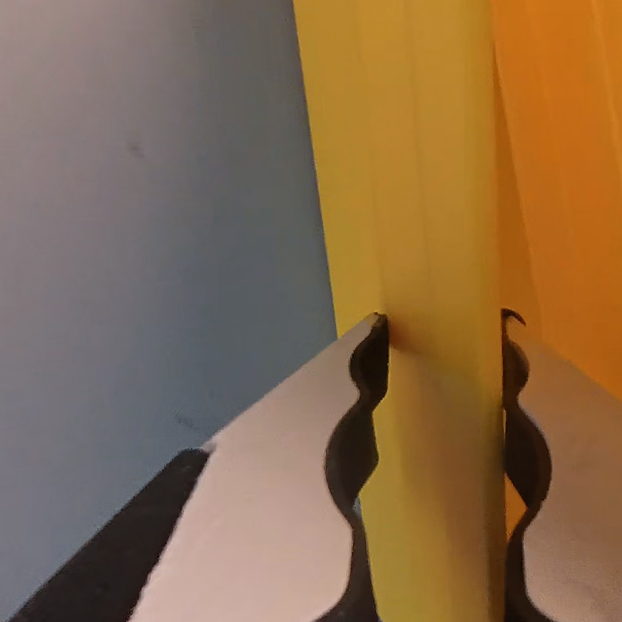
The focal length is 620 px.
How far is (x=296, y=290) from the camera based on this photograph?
196 mm

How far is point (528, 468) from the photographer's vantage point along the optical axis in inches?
3.79

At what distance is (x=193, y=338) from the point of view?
18.8 centimetres

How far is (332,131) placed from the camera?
162 millimetres

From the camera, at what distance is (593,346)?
0.450 feet

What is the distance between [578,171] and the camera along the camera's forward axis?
13.6cm

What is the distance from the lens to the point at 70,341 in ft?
0.584

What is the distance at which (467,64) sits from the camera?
0.326ft

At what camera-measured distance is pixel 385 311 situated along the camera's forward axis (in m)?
0.147
